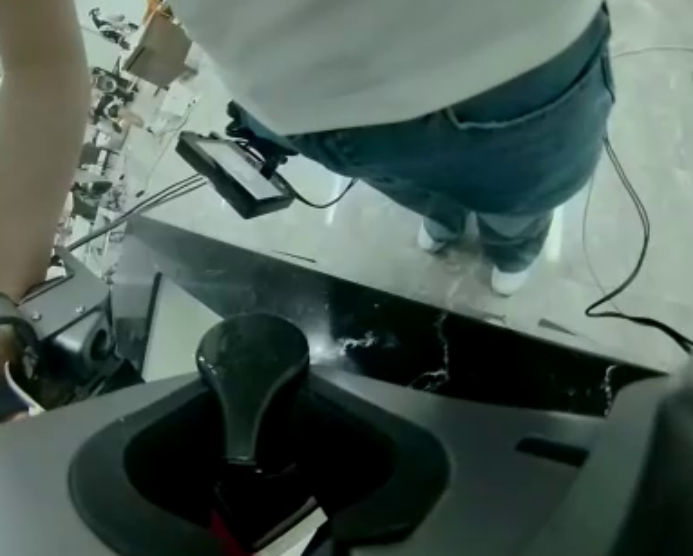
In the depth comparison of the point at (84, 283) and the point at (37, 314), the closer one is the point at (37, 314).
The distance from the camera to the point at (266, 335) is 0.101 m.
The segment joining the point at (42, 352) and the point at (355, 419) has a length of 0.155 m.
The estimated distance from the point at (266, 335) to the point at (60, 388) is 0.130 m.
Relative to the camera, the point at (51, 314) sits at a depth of 0.092 m.
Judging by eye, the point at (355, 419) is 0.079 m from the camera.
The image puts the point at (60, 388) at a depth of 0.094 m.
